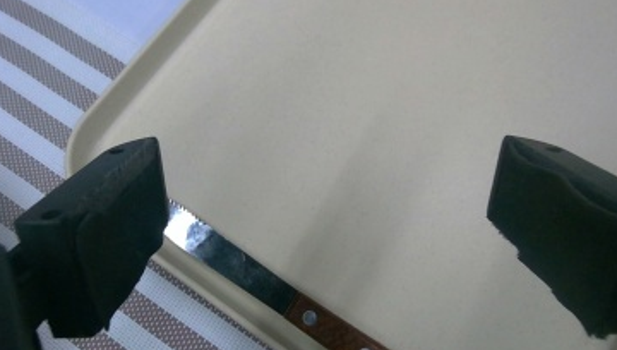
**Question:** Tell me how far into the scene the surface at 103,114 sits, measured from the camera. Use meters.
**Answer:** 0.186

**Question:** i need the depth for the surface at 412,122
Use meters.
**Answer:** 0.197

**Question:** For this image, is the surface at 427,251 less than 0.23 m away from the camera? Reply YES or NO.
**Answer:** YES.

**Question:** Checking: how far is the surface at 158,261 from my camera right now? Use meters.
**Answer:** 0.168

**Question:** Report the depth value at the surface at 612,26. Use meters.
**Answer:** 0.214

